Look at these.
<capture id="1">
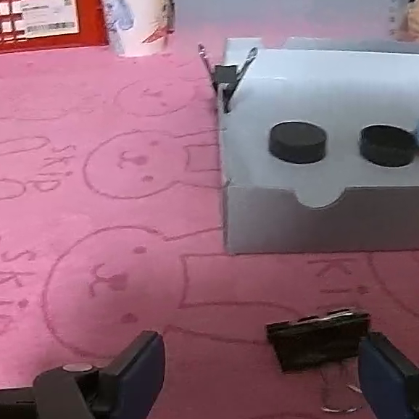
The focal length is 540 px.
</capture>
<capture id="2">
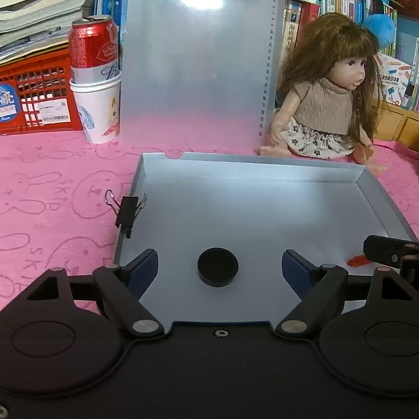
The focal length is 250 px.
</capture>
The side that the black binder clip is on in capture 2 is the left.
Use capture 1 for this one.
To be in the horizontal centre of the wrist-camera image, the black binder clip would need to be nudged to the left.
